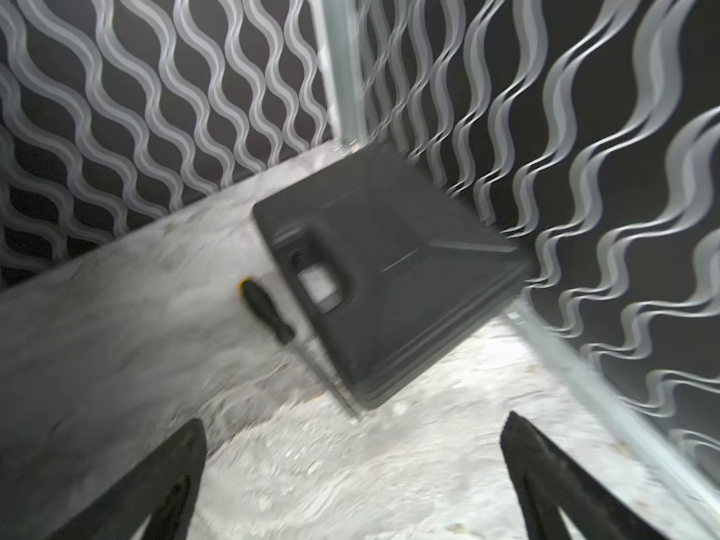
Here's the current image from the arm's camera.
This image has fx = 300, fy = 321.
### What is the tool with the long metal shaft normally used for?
It is used for turning screws to tighten or loosen them.

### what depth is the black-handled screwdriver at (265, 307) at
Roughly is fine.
32 cm

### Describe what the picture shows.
A flat black case with a handle opening and a screwdriver lie on a pale marbled surface in front of dark panels with a wavy pattern.

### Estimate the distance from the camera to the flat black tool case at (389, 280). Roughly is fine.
27 cm

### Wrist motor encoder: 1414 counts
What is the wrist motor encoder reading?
1414 counts

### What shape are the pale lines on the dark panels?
Wavy vertical lines

